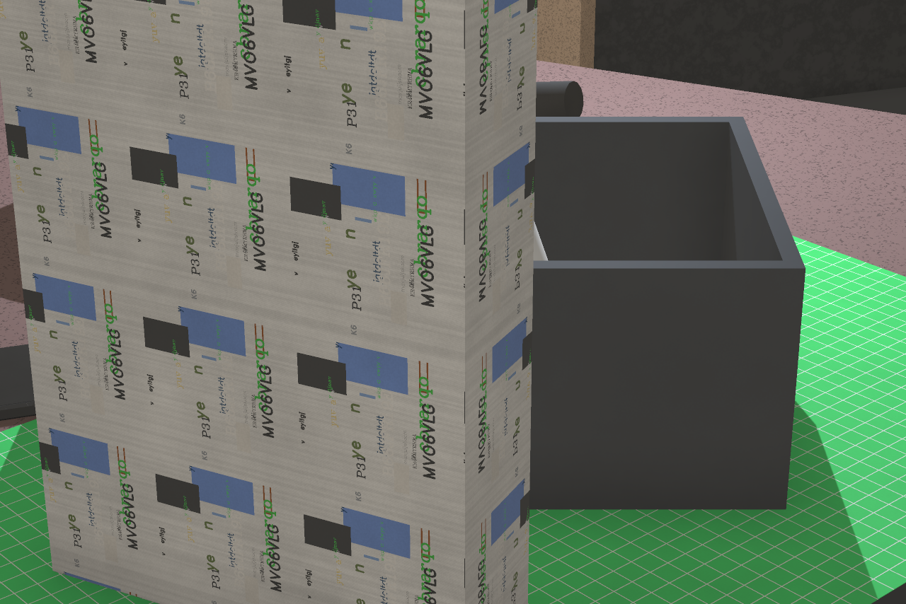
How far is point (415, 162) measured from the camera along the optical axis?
2.134 feet

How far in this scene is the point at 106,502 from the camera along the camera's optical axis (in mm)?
785

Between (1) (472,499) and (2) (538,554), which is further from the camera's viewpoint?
(2) (538,554)

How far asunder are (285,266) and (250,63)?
0.077 meters

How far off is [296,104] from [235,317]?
0.094 metres

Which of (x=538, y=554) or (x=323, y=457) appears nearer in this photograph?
(x=323, y=457)

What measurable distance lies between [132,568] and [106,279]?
0.132 meters

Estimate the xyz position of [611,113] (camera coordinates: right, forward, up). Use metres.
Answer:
(0.115, 1.370, 0.137)

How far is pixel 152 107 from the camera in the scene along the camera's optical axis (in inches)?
27.36

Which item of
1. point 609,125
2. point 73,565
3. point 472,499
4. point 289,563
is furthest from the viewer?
point 609,125

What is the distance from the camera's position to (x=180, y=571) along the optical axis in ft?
2.557

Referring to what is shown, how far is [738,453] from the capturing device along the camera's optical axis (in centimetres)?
85.0

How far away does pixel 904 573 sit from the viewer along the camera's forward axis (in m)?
0.814

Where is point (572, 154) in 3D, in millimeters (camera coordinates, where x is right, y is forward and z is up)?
(63, 995, 78)

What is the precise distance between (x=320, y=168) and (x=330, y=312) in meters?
0.056

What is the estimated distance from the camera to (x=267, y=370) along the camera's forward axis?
0.717 metres

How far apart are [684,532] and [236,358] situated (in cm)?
23.7

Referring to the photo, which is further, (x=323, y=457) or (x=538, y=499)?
(x=538, y=499)

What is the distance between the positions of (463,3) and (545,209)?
395 mm

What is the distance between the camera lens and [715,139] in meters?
0.991

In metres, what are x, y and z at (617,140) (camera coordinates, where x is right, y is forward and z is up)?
(0.086, 0.991, 0.085)

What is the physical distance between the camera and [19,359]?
38.84 inches

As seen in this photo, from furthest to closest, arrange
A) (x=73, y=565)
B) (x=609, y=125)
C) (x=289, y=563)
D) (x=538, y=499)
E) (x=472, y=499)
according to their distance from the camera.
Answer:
(x=609, y=125), (x=538, y=499), (x=73, y=565), (x=289, y=563), (x=472, y=499)
